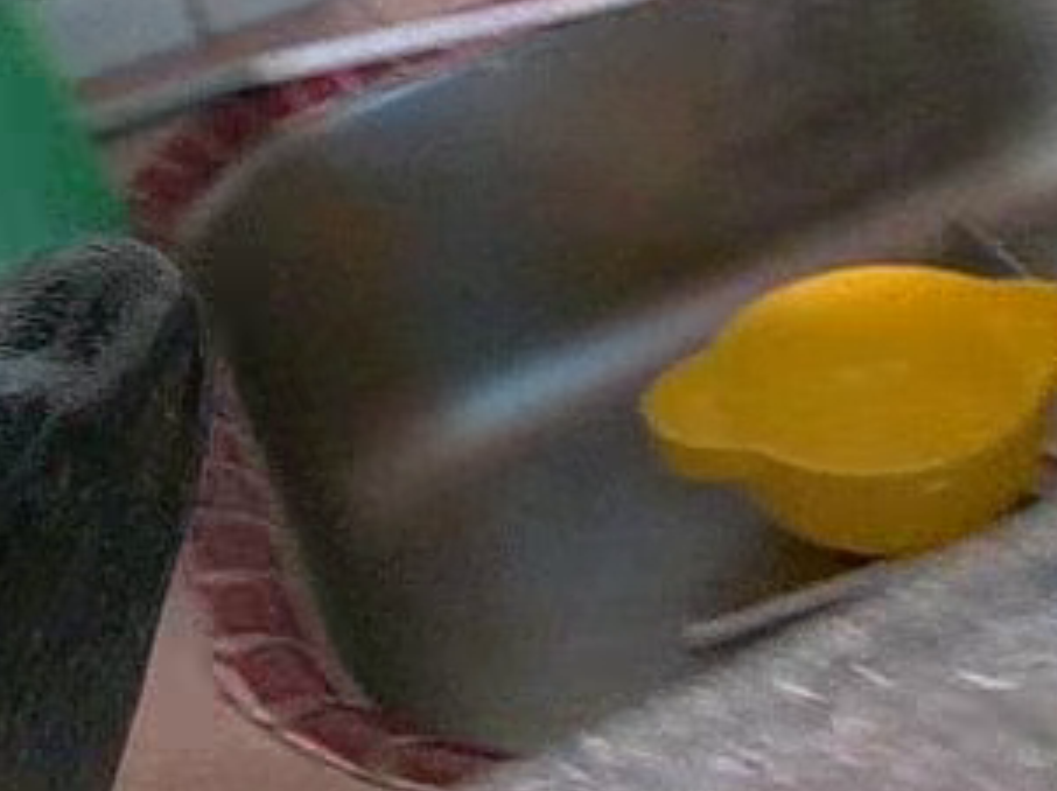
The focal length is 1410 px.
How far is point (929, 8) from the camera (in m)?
0.516
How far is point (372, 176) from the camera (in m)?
0.462
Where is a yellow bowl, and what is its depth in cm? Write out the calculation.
Position in the image: (873, 400)
Edge pixels: (657, 383), (1040, 428)
Span in the image = √((1040 - 657)² + (428 - 383)²) = 386 px
Real span ≈ 11.4 cm
Distance = focal length · real span / span in the image = 1410 · 11.4 / 386 = 41.6 cm
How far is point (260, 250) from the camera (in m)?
0.436
